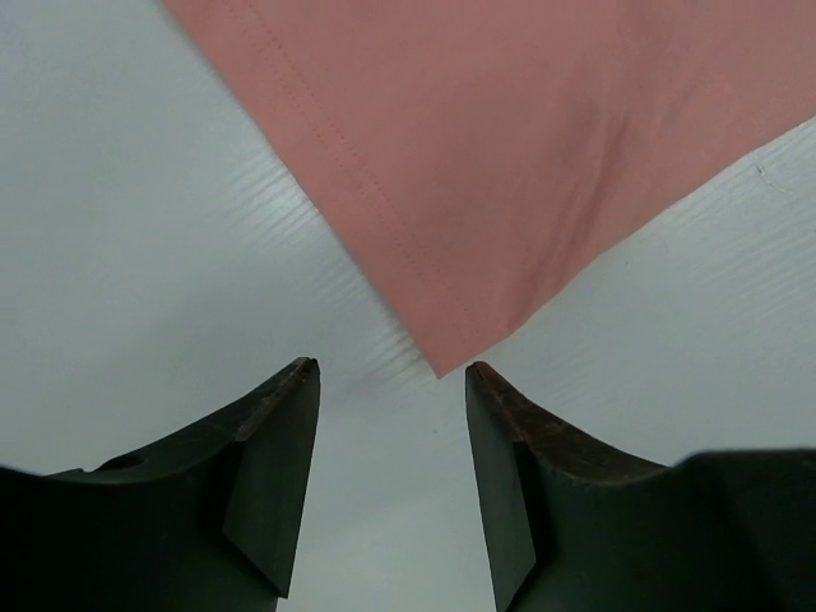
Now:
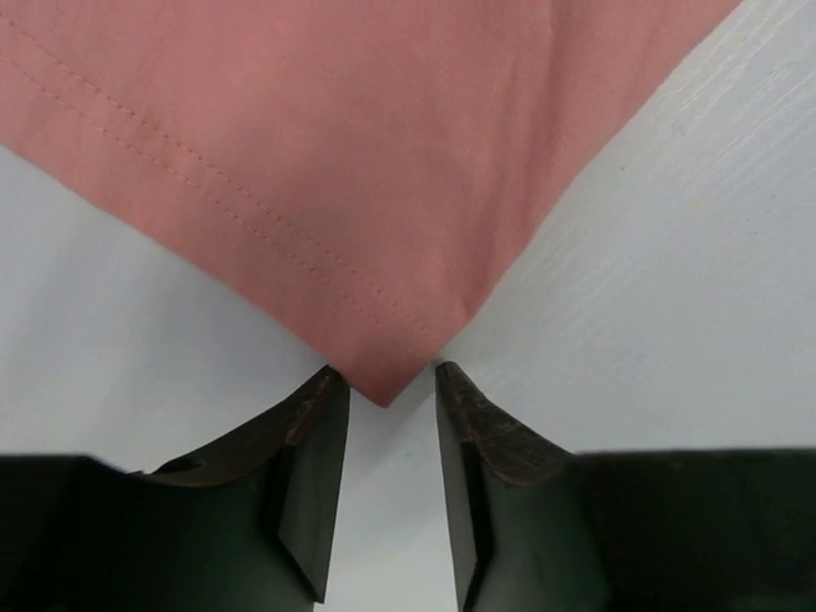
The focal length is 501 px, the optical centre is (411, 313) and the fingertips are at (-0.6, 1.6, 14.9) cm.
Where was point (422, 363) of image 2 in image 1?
[470, 356]
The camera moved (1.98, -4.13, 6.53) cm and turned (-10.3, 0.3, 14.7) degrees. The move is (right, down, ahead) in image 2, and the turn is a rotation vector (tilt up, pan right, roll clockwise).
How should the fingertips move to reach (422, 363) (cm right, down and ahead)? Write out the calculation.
In image 1: (470, 356)
Lens distortion: small
Without the rotation = (470, 356) rotated by (10.3, -0.3, -14.7) degrees = (465, 251)
Disparity in y = 251 - 363 = -112 px
Pixels from centre = 251 - 313 = -62 px
Depth = (focal length * move down - pixels from centre * move ahead) / disparity = (501 * (-4.13) - (-62) * 6.53) / (-112) = (-2069.13 - (-404.86)) / (-112) = -1664.27 / (-112) = 14.9 cm
Right of the camera = (x - centre x) * depth / focal length = (422 - 411) * 14.9 / 501 = 0.3 cm
Down from the camera = (y - centre y) * depth / focal length = (363 - 313) * 14.9 / 501 = 1.5 cm
From the fingertips = (right, down, depth) - fingertips = (0.3, 1.5, 14.9) - (-0.6, 1.6, 14.9) = (0.9, -0.1, 0.0) cm
Between the fingers? yes
